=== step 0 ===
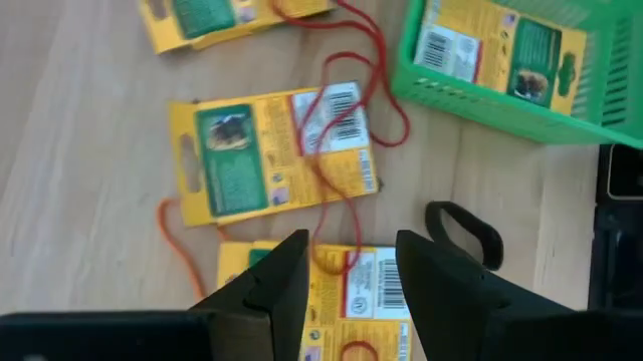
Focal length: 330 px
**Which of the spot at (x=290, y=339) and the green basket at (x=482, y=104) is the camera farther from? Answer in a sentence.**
Of the two, the spot at (x=290, y=339) and the green basket at (x=482, y=104), the farther is the green basket at (x=482, y=104).

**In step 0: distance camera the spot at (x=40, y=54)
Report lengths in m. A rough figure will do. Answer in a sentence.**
In camera coordinates, the spot at (x=40, y=54) has a depth of 0.18m.

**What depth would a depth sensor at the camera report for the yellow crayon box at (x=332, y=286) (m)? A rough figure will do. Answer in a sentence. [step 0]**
The range from the camera to the yellow crayon box at (x=332, y=286) is 0.18m.

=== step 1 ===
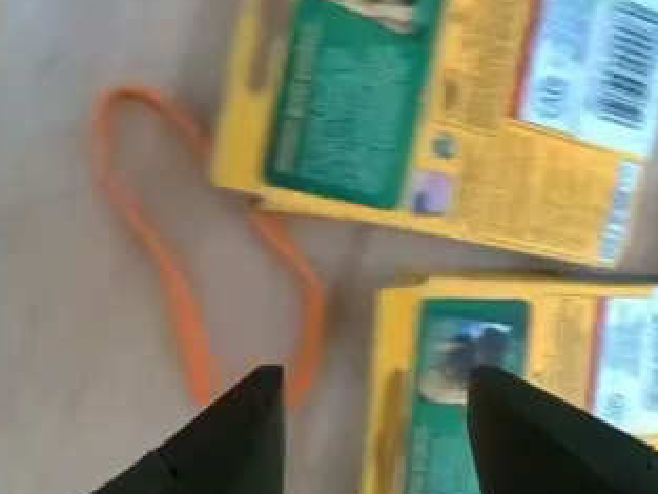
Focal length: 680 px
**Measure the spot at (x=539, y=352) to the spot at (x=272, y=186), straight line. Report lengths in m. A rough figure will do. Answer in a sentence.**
The spot at (x=272, y=186) lies at a distance from the spot at (x=539, y=352) of about 0.08m.

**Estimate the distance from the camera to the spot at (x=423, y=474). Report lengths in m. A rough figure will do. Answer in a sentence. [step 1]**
Seen from the camera, the spot at (x=423, y=474) lies at a depth of 0.15m.

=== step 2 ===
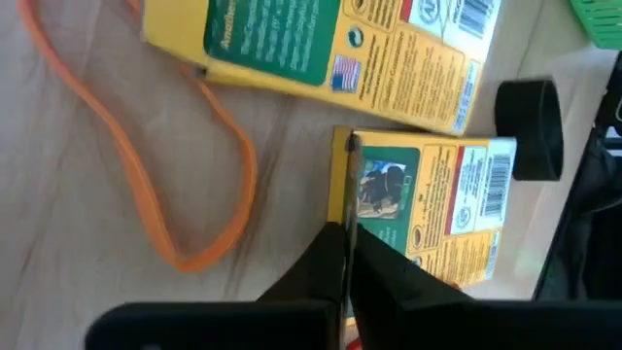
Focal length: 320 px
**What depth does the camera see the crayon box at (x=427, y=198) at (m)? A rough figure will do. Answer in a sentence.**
Looking through the camera, the crayon box at (x=427, y=198) is about 0.11m away.

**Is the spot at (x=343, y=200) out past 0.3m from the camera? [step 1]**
No

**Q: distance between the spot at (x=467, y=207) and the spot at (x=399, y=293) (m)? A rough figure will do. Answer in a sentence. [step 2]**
From the spot at (x=467, y=207) to the spot at (x=399, y=293) it is 0.08m.

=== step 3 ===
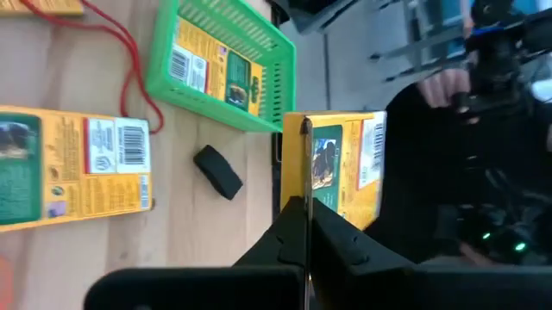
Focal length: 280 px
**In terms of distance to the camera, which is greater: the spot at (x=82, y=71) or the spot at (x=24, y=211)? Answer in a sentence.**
Of the spot at (x=82, y=71) and the spot at (x=24, y=211), the one sitting further away is the spot at (x=82, y=71).

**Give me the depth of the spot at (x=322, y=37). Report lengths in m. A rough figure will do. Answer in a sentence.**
The camera sees the spot at (x=322, y=37) at a depth of 2.35m.

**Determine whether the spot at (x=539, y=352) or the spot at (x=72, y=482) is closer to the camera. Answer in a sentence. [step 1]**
Between the spot at (x=539, y=352) and the spot at (x=72, y=482), the lens is nearest to the spot at (x=72, y=482).

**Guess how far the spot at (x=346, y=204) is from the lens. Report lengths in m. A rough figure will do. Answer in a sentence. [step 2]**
The range from the camera to the spot at (x=346, y=204) is 0.10m.

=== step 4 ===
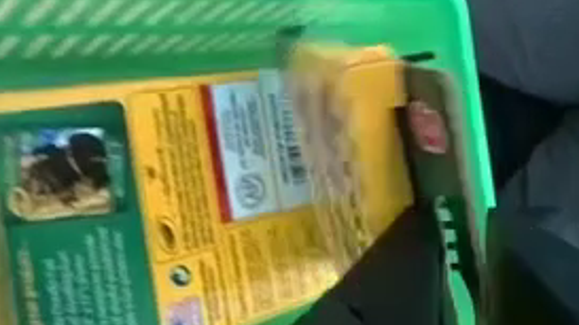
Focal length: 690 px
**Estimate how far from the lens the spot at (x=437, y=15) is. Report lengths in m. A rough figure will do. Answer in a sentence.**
The spot at (x=437, y=15) appears at a camera distance of 0.21m.

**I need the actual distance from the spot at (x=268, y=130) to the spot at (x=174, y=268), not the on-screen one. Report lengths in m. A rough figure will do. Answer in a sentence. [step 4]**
The straight-line distance between the spot at (x=268, y=130) and the spot at (x=174, y=268) is 0.04m.

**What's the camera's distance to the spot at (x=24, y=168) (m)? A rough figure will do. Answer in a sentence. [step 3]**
The distance between the lens and the spot at (x=24, y=168) is 0.16m.

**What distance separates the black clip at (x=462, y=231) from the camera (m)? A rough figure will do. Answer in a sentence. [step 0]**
The depth of the black clip at (x=462, y=231) is 0.21m.

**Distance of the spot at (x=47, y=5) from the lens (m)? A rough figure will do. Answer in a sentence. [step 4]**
The camera's distance to the spot at (x=47, y=5) comes out to 0.14m.

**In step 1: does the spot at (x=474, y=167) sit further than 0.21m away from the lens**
No

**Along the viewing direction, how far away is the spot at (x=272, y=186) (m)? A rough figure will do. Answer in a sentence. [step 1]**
In camera coordinates, the spot at (x=272, y=186) has a depth of 0.14m.

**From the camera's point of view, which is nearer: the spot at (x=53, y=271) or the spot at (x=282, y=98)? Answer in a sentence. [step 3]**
When the spot at (x=53, y=271) and the spot at (x=282, y=98) are compared by distance to the camera, the closer is the spot at (x=53, y=271).

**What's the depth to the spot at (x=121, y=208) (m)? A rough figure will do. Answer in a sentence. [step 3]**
The spot at (x=121, y=208) lies at roughly 0.20m from the camera.

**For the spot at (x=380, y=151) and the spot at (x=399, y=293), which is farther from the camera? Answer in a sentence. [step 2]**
Comparing the spot at (x=380, y=151) with the spot at (x=399, y=293), the object at greater depth is the spot at (x=380, y=151).

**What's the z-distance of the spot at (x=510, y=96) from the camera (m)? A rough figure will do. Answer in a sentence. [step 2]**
Measured from the camera, the spot at (x=510, y=96) is 0.14m away.

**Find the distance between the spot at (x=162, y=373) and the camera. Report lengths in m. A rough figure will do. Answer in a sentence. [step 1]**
The distance from the camera to the spot at (x=162, y=373) is 0.14m.

